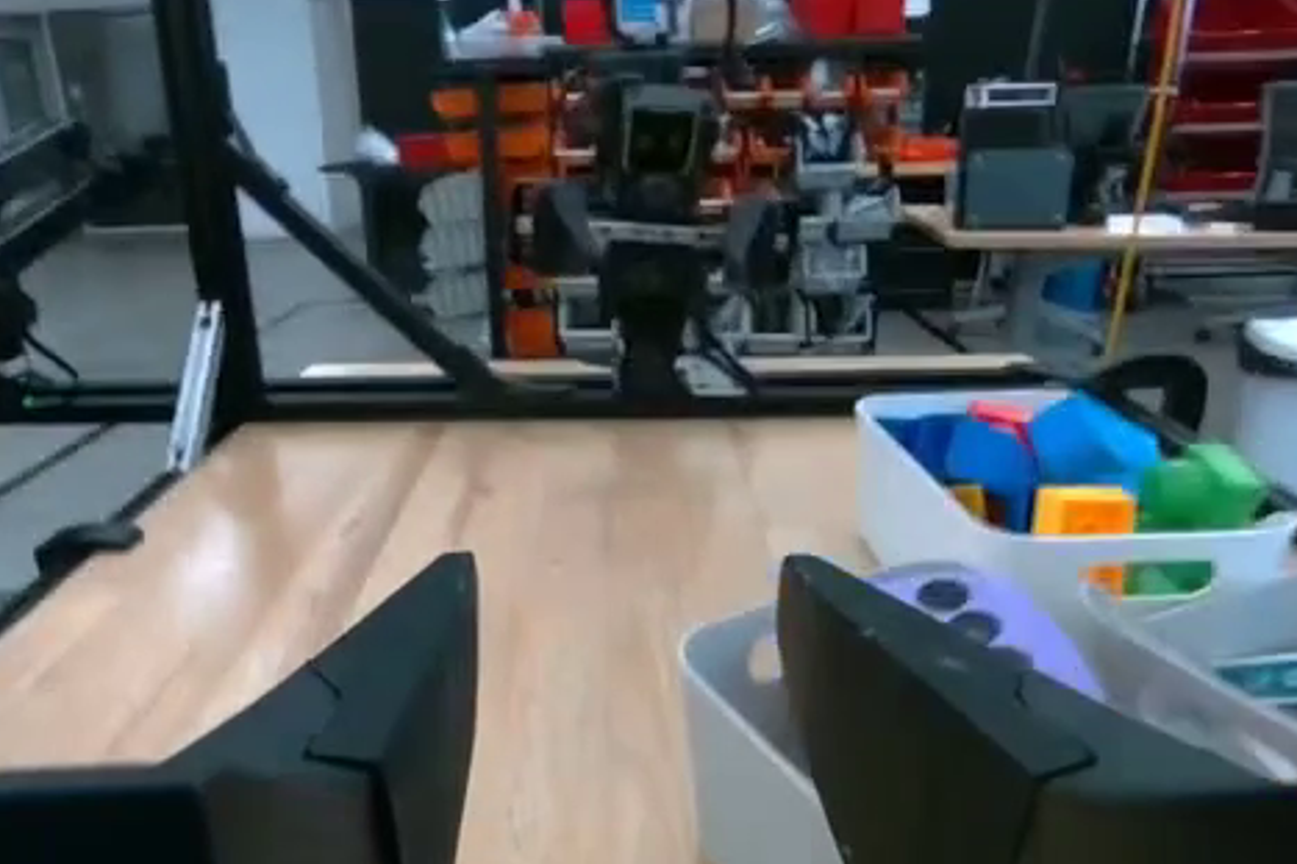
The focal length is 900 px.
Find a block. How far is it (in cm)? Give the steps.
Position in the image: (1095, 448)
Endpoints: (1027, 436), (1158, 446)
Apparent size = sqrt((1158 - 1027)**2 + (446 - 436)**2) = 131 px
Actual size ~ 6.3 cm
Depth = focal length * actual size / apparent size = 900 * 6.3 / 131 = 43.3 cm
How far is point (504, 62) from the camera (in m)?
2.537
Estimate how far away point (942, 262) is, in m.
3.926
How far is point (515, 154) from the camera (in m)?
2.657
